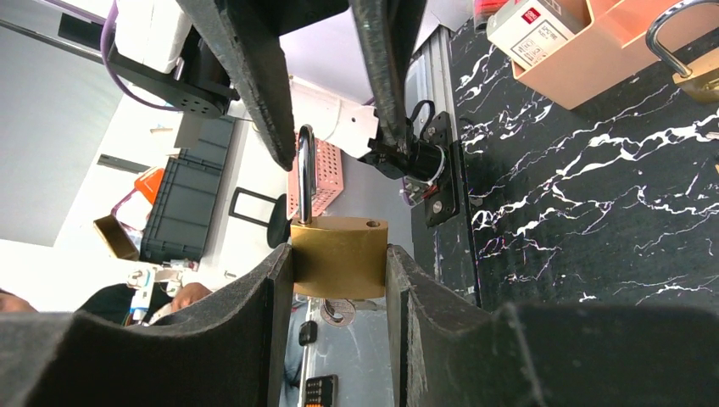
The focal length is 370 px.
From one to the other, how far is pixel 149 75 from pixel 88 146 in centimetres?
237.8

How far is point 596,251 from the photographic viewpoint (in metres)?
0.35

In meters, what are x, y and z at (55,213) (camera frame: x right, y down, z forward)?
(-1.716, 0.034, 2.048)

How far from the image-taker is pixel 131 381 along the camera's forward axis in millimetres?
43

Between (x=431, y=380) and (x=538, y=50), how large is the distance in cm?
39.5

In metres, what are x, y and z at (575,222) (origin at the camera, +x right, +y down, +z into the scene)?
(0.222, 0.016, 0.377)

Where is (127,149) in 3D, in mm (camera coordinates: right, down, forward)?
(-1501, -372, 2352)

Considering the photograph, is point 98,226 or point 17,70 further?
point 17,70

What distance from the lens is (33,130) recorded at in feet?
7.03

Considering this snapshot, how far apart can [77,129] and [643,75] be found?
279.9cm

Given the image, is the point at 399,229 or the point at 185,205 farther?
the point at 185,205

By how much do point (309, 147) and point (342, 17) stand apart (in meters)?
0.67

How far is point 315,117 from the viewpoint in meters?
0.48

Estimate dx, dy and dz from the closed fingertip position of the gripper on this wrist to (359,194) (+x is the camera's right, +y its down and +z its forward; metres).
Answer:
(0.007, -0.047, 0.713)

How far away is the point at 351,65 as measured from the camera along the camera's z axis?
817 millimetres

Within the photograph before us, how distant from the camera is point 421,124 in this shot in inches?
27.18

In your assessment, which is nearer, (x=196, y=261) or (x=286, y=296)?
(x=286, y=296)

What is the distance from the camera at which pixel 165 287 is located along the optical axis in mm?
1072

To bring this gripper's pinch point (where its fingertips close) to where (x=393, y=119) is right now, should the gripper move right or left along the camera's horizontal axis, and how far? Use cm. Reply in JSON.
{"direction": "right", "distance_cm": 2.0}

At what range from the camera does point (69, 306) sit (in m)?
1.91

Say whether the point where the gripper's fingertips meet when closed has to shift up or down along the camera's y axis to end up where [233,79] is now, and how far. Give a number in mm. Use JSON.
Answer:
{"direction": "up", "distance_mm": 65}

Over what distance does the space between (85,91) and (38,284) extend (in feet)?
4.06

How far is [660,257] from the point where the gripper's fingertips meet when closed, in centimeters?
30.0

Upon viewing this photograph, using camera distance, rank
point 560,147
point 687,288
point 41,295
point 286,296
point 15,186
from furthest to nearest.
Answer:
point 15,186 → point 41,295 → point 560,147 → point 687,288 → point 286,296

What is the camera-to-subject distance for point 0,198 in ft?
6.43

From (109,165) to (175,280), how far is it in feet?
5.30

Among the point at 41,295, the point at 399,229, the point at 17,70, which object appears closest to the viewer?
the point at 399,229
